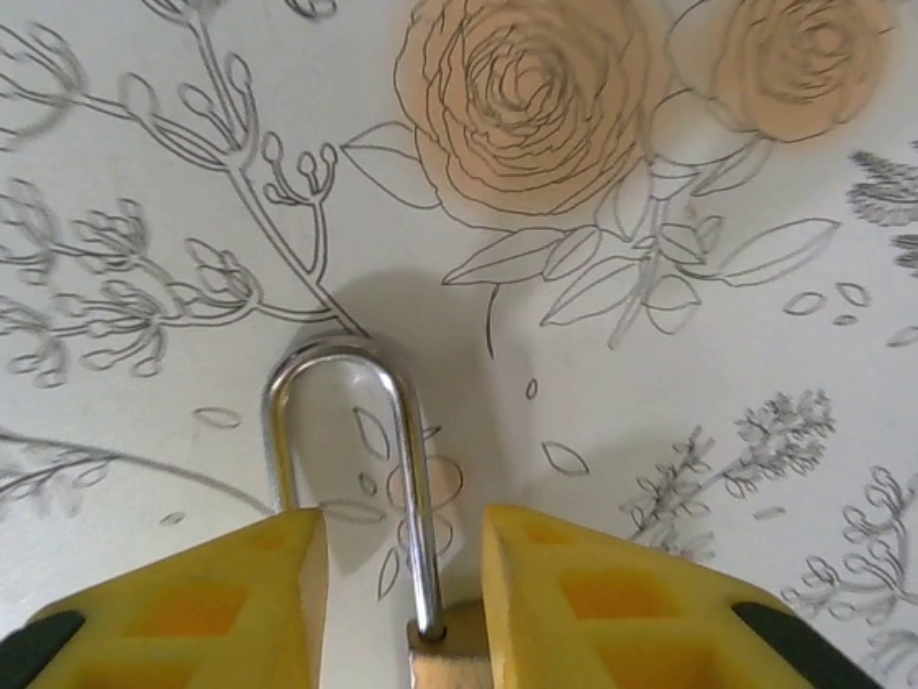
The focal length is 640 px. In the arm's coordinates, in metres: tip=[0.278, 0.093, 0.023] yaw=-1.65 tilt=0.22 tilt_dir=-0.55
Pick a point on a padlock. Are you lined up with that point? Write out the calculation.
Padlock: pixel (449, 657)
Going straight down, the gripper lands at: (397, 492)
Error right in the image ≈ 0.007 m
Error up in the image ≈ -0.030 m
Image right, in the arm's axes = (cos(yaw), sin(yaw)) = (cos(-1.65), sin(-1.65)) = (-0.079, -0.997)
Image up, in the arm's axes = (-sin(yaw), cos(yaw)) = (0.997, -0.079)
Move = error right · image right + error up · image up = 0.007 · (-0.079, -0.997) + (-0.030) · (0.997, -0.079) = (-0.030, -0.005) m
Goal = tip + move = (0.278, 0.093) + (-0.030, -0.005) = (0.248, 0.088) m
Distance to move = √((-0.030)² + (-0.005)²) = 0.030 m
Lined up (within 0.02 m)? 0.030 ≥ 0.02, so no
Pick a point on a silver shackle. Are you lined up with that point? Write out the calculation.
Silver shackle: pixel (358, 351)
Going straight down, the gripper lands at: (397, 492)
Error right in the image ≈ -0.006 m
Error up in the image ≈ 0.025 m
Image right, in the arm's axes = (cos(yaw), sin(yaw)) = (cos(-1.65), sin(-1.65)) = (-0.079, -0.997)
Image up, in the arm's axes = (-sin(yaw), cos(yaw)) = (0.997, -0.079)
Move = error right · image right + error up · image up = -0.006 · (-0.079, -0.997) + 0.025 · (0.997, -0.079) = (0.025, 0.004) m
Goal = tip + move = (0.278, 0.093) + (0.025, 0.004) = (0.303, 0.097) m
Distance to move = √(0.025² + 0.004²) = 0.025 m
Lined up (within 0.02 m)? 0.025 ≥ 0.02, so no
